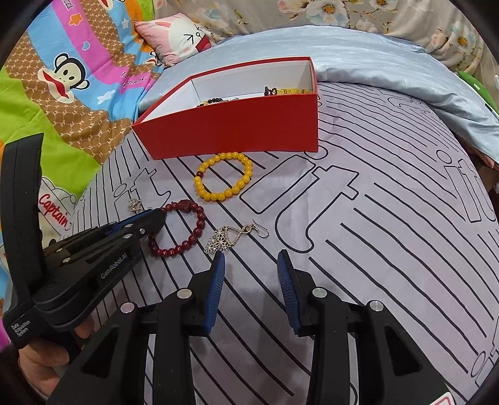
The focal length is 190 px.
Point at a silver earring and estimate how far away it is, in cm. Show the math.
Location: (219, 242)
Opposite edges: (206, 244), (262, 226)
Apparent span = sqrt((262 - 206)**2 + (244 - 226)**2) = 59 px
Physical span ~ 4.9 cm
Depth = focal length * physical span / apparent span = 190 * 4.9 / 59 = 15.8 cm
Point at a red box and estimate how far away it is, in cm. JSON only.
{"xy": [255, 122], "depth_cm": 17.5}
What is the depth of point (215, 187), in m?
0.192
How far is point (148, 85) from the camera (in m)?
0.462
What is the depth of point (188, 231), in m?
0.171
